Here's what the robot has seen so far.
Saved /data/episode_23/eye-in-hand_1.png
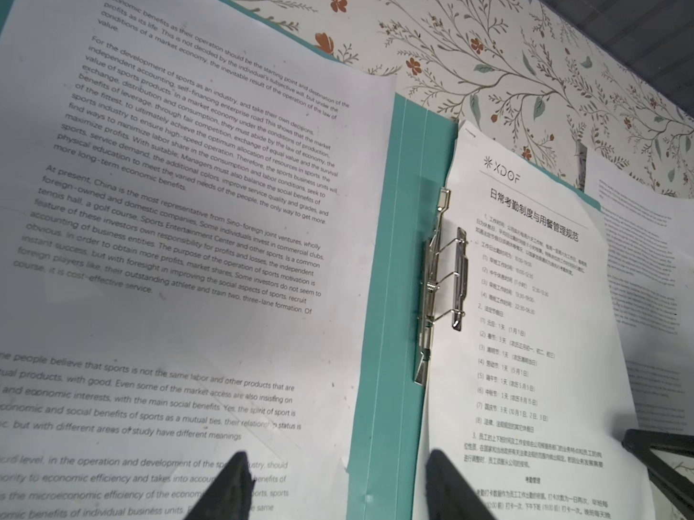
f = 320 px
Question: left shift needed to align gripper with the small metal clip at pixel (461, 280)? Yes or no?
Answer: no

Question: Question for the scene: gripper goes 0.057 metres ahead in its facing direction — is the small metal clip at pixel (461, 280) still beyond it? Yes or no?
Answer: yes

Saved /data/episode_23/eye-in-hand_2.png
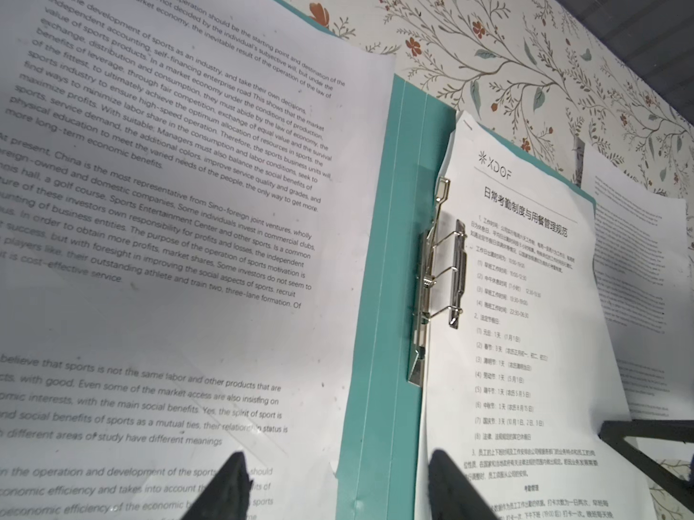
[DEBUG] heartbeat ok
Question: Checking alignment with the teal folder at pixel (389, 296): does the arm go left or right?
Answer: right

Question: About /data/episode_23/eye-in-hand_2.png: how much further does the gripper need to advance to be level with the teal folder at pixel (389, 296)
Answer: 0.123 metres

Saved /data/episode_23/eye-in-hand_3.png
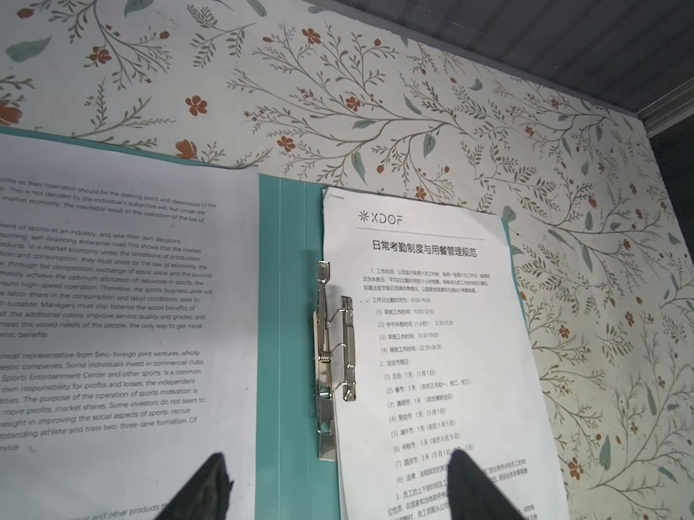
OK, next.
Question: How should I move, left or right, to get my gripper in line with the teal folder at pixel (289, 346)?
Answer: left

